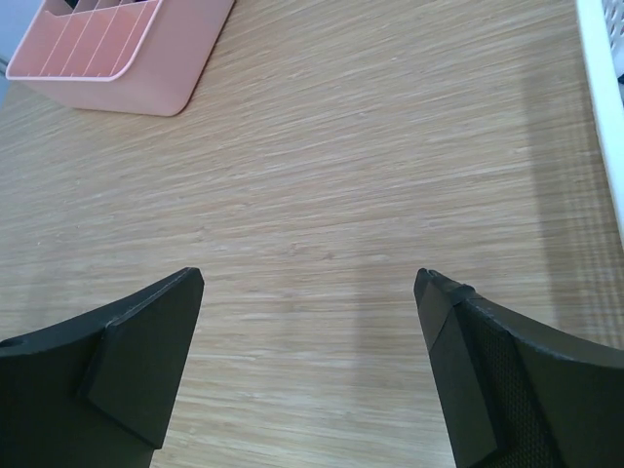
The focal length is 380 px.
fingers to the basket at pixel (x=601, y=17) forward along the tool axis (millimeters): 105
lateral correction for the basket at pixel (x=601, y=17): right
